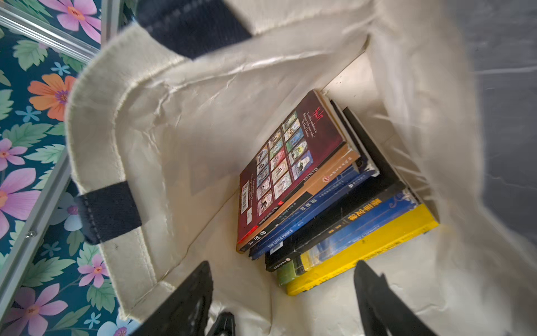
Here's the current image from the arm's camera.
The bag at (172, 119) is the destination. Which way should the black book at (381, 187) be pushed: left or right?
left
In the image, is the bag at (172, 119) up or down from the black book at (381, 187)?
up
